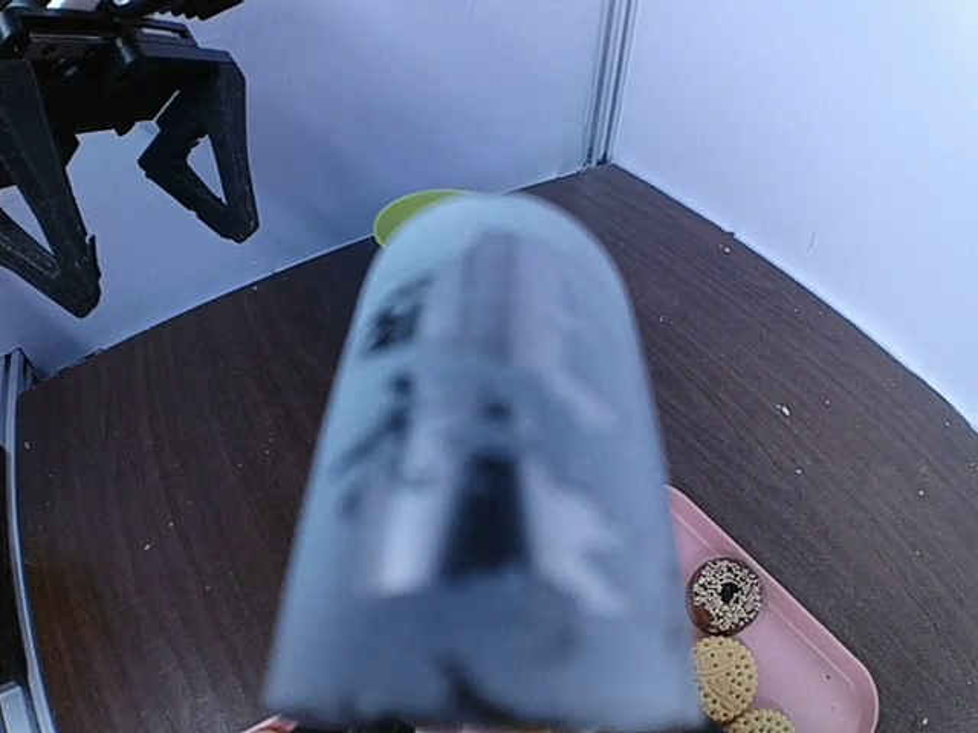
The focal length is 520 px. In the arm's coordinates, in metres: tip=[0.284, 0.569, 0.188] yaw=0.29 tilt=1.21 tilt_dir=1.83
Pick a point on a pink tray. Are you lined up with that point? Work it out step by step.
Pink tray: at (813, 680)
Where the gripper would land if it went straight down: (485, 722)
Gap right in the picture ~ 0.184 m
Gap up in the picture ~ 0.000 m
Picture right, in the arm's axes = (cos(yaw), sin(yaw)) = (cos(0.29), sin(0.29)) = (0.958, 0.286)
Picture up, in the arm's axes = (-sin(yaw), cos(yaw)) = (-0.286, 0.958)
Move = gap right * picture right + gap up * picture up = 0.184 * (0.958, 0.286) + 0.000 * (-0.286, 0.958) = (0.176, 0.053) m
Goal = tip + move = (0.284, 0.569) + (0.176, 0.053) = (0.460, 0.622) m
Length of the move = sqrt(0.176**2 + 0.053**2) = 0.184 m
Lined up (within 0.02 m)? 0.184 >= 0.02, so no
